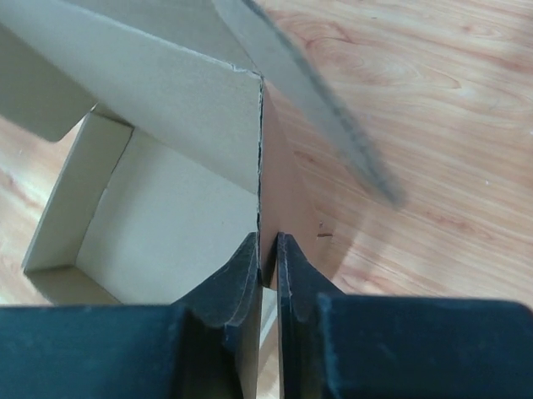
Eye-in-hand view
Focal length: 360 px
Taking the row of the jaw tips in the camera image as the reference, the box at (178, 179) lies above it.
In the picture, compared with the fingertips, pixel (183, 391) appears lower.
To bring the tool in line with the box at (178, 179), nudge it left.
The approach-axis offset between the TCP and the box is 18.4 centimeters.
